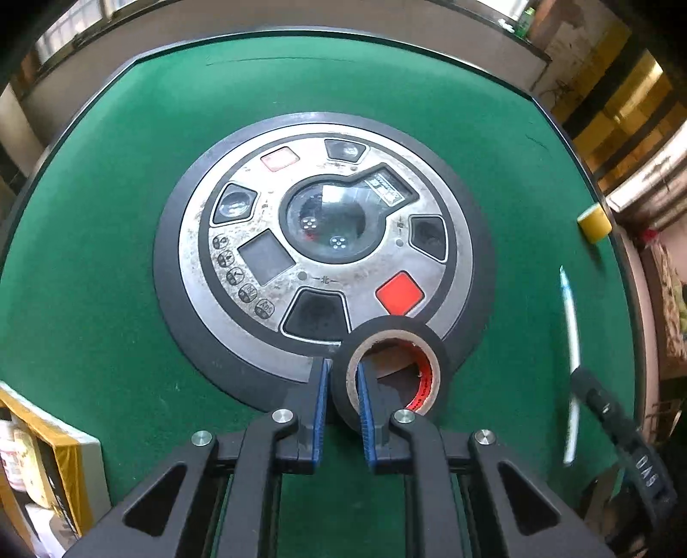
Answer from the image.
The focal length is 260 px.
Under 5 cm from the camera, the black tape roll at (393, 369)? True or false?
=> false
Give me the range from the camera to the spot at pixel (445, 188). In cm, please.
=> 18.3 cm
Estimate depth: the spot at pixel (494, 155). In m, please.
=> 0.214 m
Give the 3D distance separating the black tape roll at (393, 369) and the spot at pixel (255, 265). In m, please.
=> 0.094 m
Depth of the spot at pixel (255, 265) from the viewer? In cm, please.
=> 14.4 cm
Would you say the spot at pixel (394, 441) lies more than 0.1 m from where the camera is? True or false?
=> false
